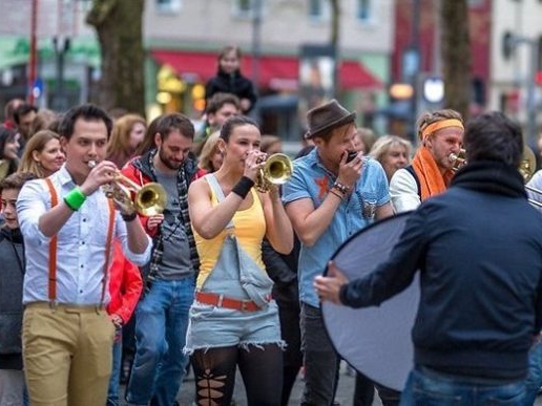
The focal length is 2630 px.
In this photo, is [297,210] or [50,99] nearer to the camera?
[297,210]

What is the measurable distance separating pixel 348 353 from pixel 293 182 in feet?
8.26

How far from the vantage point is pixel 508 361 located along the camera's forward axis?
9.87m

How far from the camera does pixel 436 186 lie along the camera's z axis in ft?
47.1

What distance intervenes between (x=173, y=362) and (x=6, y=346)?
2.66 metres

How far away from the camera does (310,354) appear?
13420 millimetres

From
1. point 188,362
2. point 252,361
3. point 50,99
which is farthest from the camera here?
point 50,99

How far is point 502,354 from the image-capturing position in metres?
9.84

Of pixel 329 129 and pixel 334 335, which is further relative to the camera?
pixel 329 129

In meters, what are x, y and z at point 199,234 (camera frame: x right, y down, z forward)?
(-0.37, 0.16, 13.43)

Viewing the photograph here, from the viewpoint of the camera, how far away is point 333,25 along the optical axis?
2868 inches

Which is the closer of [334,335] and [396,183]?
[334,335]

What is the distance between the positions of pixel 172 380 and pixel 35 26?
1515 centimetres

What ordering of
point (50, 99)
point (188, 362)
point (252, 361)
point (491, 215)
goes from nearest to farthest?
point (491, 215) → point (252, 361) → point (188, 362) → point (50, 99)

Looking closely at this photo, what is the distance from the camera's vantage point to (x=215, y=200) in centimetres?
1363

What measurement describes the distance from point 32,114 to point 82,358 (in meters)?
12.5

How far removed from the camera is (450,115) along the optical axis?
48.3 ft

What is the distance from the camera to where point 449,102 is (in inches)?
1705

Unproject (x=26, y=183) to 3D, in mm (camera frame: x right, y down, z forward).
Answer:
(-1153, -94, 12416)

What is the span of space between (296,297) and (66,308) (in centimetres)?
517

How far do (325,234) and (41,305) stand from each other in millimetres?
2011

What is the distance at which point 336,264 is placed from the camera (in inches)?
424

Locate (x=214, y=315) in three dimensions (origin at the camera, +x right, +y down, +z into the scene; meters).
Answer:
(-0.28, 0.57, 13.31)
